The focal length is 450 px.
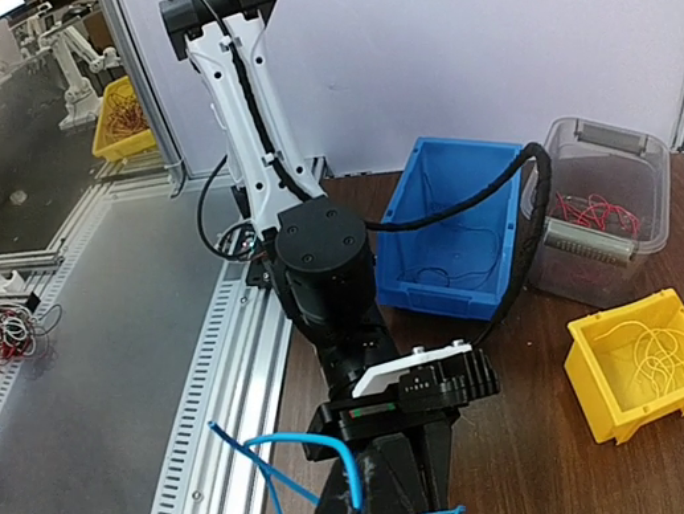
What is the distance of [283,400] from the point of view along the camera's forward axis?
0.493m

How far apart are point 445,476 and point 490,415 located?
218mm

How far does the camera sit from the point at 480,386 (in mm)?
197

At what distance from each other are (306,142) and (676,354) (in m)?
0.683

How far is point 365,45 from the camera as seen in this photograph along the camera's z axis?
666 mm

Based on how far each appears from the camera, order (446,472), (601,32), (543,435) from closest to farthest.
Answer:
(446,472) < (543,435) < (601,32)

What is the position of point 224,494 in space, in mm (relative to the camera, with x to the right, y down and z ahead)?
(-125, 252, 420)

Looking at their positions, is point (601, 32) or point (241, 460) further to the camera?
point (601, 32)

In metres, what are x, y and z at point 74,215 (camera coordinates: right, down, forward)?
(-0.596, -0.087, 0.878)

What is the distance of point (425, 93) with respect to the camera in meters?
0.718

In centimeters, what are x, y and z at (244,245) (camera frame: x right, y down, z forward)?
(-15.4, -1.7, 69.6)

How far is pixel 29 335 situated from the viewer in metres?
0.599

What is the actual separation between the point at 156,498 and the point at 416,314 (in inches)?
14.88

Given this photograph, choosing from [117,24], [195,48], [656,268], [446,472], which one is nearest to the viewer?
[446,472]

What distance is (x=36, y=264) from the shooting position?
2.493ft

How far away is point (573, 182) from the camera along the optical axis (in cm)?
61.5

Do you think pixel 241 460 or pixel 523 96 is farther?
pixel 523 96

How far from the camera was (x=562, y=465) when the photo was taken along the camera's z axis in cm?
37.6

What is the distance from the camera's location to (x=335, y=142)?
80.5 cm

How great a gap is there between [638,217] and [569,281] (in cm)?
18.7

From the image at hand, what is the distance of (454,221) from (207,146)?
494 mm

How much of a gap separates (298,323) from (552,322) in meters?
0.331
